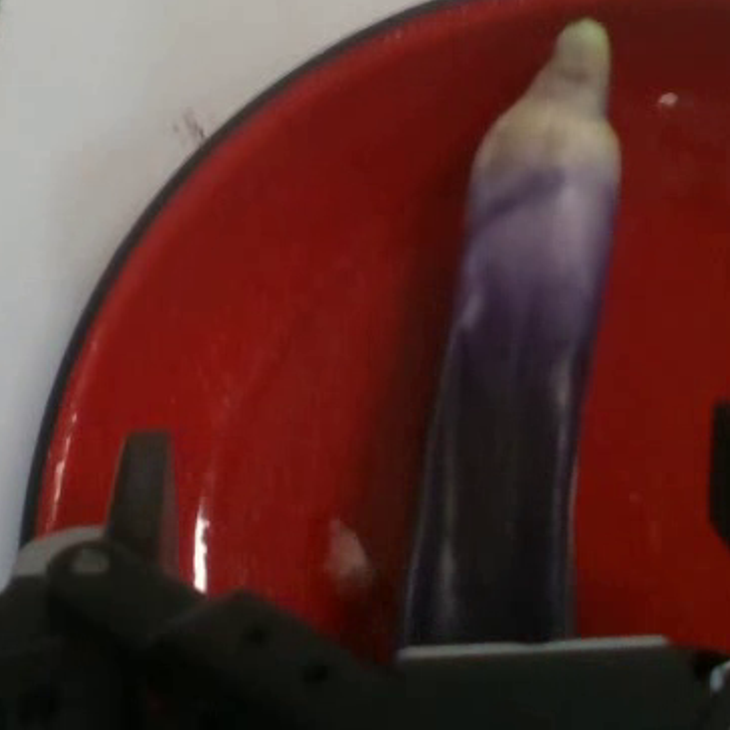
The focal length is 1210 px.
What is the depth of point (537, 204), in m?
0.269
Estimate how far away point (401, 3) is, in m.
0.315
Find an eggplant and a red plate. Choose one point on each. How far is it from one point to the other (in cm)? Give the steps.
Eggplant: at (489, 570), depth: about 25.1 cm
Red plate: at (266, 318), depth: about 28.8 cm
Offset across the image: about 6.6 cm
Depth offset = 28.8 - 25.1 = 3.7 cm
Total distance = sqrt(offset across the image^2 + depth offset^2) = sqrt(6.6^2 + 3.7^2) = 7.6 cm
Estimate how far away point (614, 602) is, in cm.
26.6
